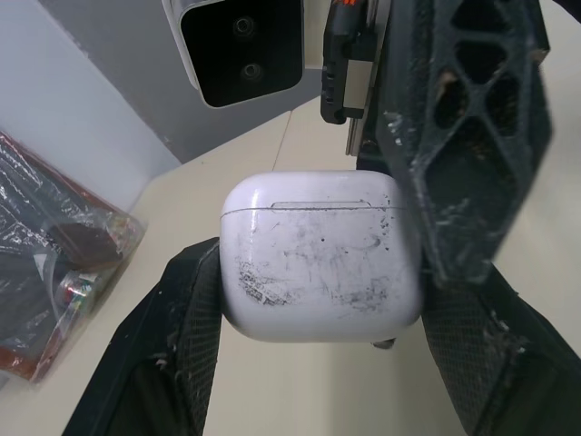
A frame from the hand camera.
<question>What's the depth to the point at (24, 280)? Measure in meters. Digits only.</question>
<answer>0.475</answer>
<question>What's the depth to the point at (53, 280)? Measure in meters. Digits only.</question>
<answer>0.496</answer>
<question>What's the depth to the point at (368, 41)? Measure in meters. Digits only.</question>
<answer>0.100</answer>
